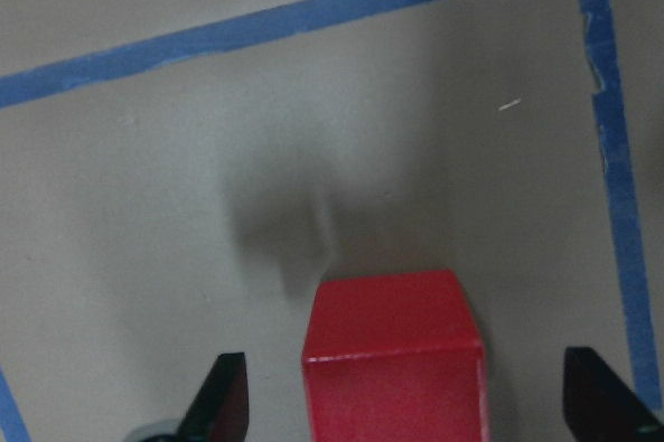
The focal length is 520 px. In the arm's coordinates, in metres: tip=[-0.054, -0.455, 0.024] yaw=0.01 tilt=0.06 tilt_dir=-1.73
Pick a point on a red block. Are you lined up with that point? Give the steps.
Red block: pixel (394, 357)
Where the gripper would land: (401, 361)
Gap right in the picture ≈ -0.003 m
Gap up in the picture ≈ 0.012 m
Picture right, in the arm's axes = (cos(yaw), sin(yaw)) = (cos(0.01), sin(0.01)) = (1.000, 0.010)
Picture up, in the arm's axes = (-sin(yaw), cos(yaw)) = (-0.010, 1.000)
Move = gap right × picture right + gap up × picture up = -0.003 × (1.000, 0.010) + 0.012 × (-0.010, 1.000) = (-0.003, 0.012) m
Goal = tip + move = (-0.054, -0.455) + (-0.003, 0.012) = (-0.057, -0.443) m
Length of the move = √((-0.003)² + 0.012²) = 0.012 m
Lined up (within 0.02 m)? 0.012 < 0.02, so yes
